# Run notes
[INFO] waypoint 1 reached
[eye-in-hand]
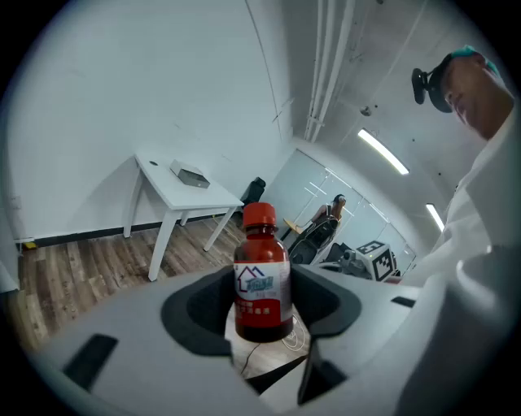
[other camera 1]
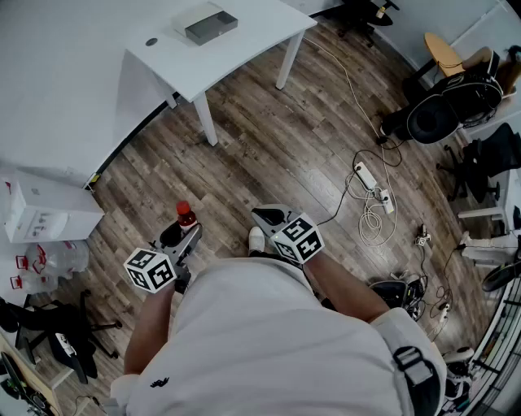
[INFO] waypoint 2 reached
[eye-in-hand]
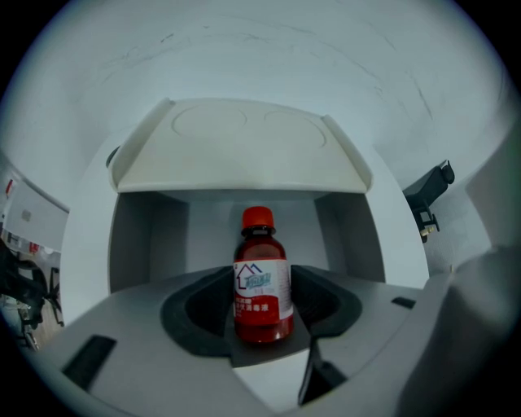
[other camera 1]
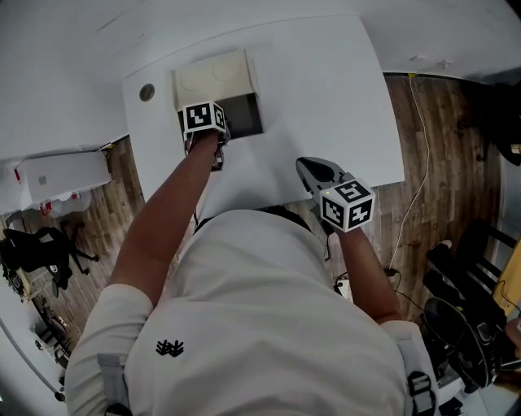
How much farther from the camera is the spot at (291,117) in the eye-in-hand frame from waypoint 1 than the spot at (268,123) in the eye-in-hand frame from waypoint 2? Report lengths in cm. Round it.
184
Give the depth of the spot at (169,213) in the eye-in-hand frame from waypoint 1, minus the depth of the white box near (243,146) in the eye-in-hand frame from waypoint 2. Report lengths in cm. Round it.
42
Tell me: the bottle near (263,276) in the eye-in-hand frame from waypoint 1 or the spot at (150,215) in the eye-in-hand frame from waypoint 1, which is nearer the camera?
bottle near (263,276) in the eye-in-hand frame from waypoint 1
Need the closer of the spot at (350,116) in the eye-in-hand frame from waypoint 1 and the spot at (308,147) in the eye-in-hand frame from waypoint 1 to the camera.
spot at (350,116) in the eye-in-hand frame from waypoint 1
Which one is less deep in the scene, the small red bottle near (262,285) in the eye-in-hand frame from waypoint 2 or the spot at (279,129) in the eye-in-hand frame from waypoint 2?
small red bottle near (262,285) in the eye-in-hand frame from waypoint 2
